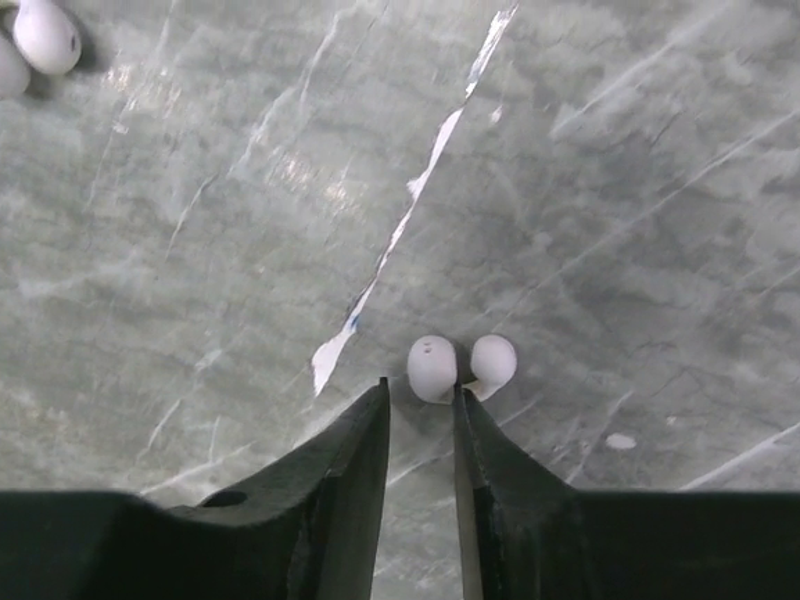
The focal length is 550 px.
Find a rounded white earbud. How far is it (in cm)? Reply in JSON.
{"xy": [433, 354], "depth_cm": 14.7}
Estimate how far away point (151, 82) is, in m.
0.128
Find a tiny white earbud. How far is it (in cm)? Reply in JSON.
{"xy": [45, 33], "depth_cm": 11.8}
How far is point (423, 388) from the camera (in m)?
0.150
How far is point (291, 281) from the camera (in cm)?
14.6
